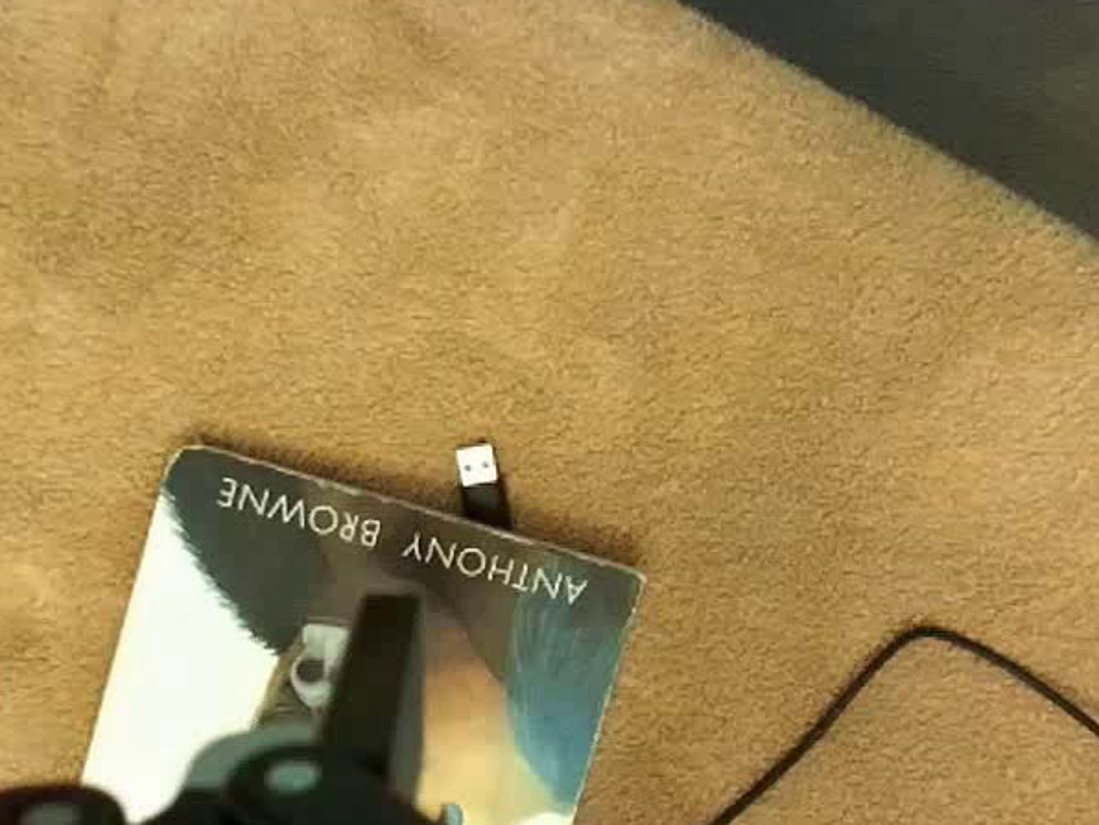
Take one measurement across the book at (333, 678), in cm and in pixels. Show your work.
True size ≈ 16.0 cm
Edges: (125, 620), (592, 751)
Size in the image = sqrt((592 - 125)^2 + (751 - 620)^2) = 485 px
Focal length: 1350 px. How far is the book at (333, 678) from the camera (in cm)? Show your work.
Depth = focal length * true size / size in the image = 1350 * 16.0 / 485 = 44.5 cm
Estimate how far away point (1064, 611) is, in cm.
48.2
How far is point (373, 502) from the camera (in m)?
0.443
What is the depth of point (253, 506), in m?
0.440
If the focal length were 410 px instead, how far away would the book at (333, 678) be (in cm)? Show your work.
Depth = focal length * true size / size in the image = 410 * 16.0 / 485 = 13.5 cm
